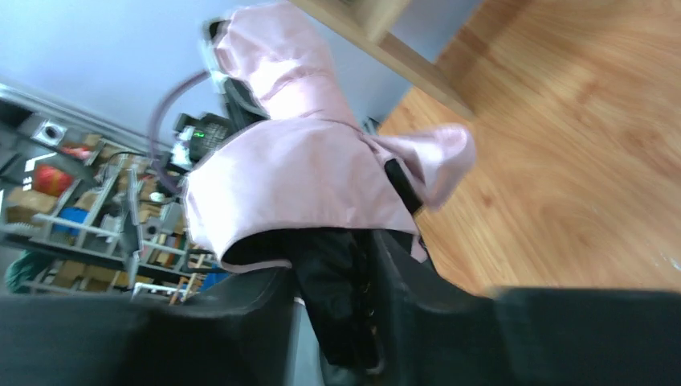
depth from camera for pixel (347, 241)
A) 11.3 centimeters
B) 6.3 centimeters
C) 3.5 centimeters
Answer: A) 11.3 centimeters
depth from camera for pixel (146, 124)
A) 23.4 centimeters
B) 13.0 centimeters
C) 75.7 centimeters
D) 42.1 centimeters
Answer: C) 75.7 centimeters
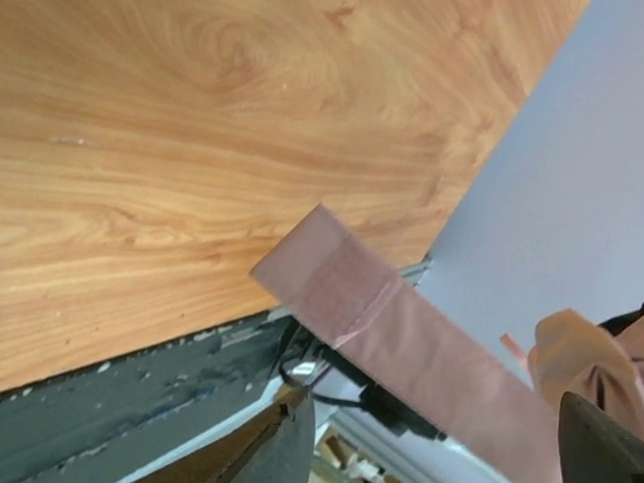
depth from camera for pixel (78, 181)
A) 24.5 centimeters
B) 66.9 centimeters
C) 14.8 centimeters
D) 40.4 centimeters
Answer: A) 24.5 centimeters
depth from camera for pixel (632, 172)
A) 36.0 centimeters
B) 72.5 centimeters
Answer: B) 72.5 centimeters
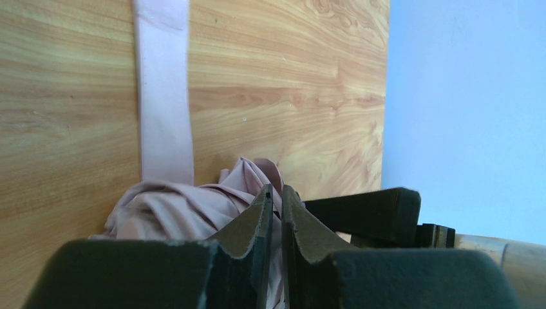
depth from camera for pixel (490, 183)
A) 62.8 centimeters
B) 43.5 centimeters
C) 90.6 centimeters
Answer: A) 62.8 centimeters
depth from camera for pixel (205, 13)
A) 23.3 centimeters
B) 10.5 centimeters
C) 15.6 centimeters
Answer: C) 15.6 centimeters
